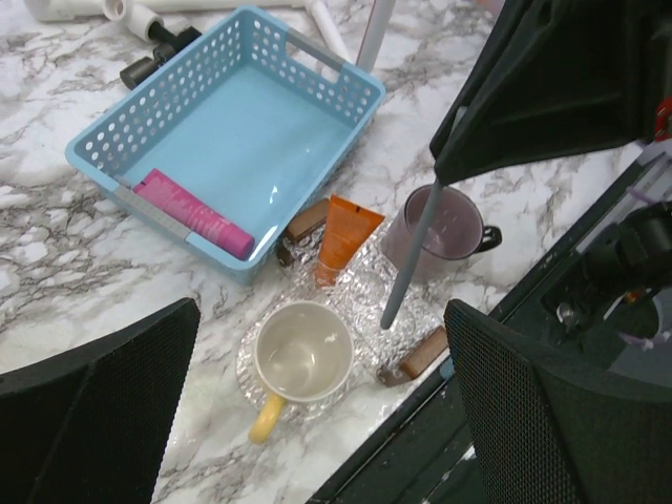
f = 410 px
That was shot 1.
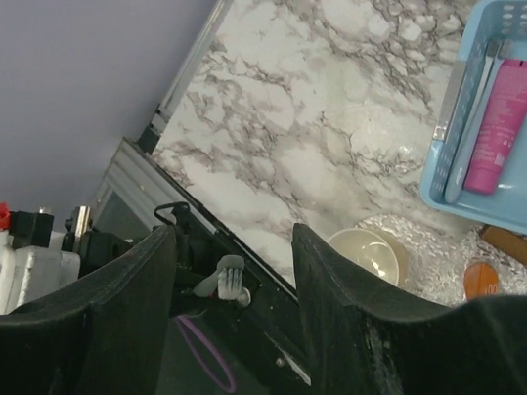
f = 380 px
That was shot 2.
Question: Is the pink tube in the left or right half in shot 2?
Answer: right

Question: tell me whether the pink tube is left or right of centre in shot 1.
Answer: left

